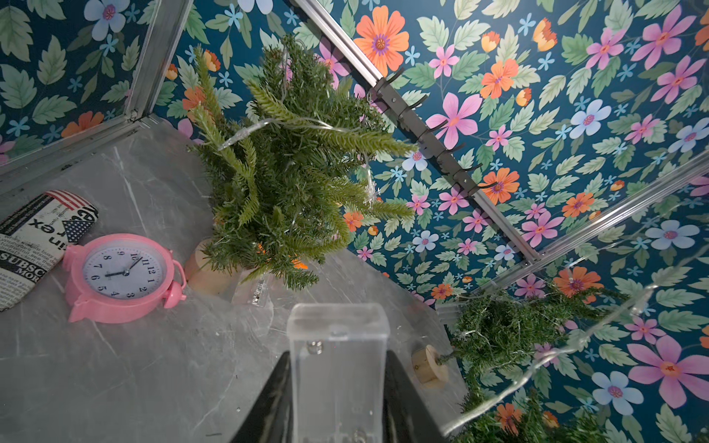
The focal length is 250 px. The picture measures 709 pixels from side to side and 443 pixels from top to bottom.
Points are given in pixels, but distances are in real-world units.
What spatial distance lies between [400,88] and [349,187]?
419mm

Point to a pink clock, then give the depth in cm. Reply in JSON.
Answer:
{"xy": [119, 276], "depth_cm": 31.3}

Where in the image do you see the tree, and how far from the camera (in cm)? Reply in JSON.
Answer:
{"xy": [283, 184], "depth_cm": 28.1}

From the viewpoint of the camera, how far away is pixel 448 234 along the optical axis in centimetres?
84.8

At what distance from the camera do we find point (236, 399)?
35.1cm

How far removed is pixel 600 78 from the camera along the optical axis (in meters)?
0.57

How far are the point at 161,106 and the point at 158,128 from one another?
77 millimetres

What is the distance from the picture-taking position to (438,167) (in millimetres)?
711

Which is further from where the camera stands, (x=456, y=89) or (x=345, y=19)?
(x=456, y=89)

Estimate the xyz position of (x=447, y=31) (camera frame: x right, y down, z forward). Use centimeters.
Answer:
(22.2, -38.1, 52.5)

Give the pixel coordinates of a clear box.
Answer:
[337,345]

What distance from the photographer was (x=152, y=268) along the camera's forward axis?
345 millimetres

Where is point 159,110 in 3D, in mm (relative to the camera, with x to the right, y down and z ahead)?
(-446, -258, 605)

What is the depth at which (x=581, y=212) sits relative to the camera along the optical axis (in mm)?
786

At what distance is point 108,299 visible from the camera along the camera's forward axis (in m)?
0.29

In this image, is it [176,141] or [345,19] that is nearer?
[345,19]

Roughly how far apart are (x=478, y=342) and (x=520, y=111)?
532 mm

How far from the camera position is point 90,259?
302 mm

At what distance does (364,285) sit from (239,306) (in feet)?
1.33

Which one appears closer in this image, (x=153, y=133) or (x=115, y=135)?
(x=115, y=135)
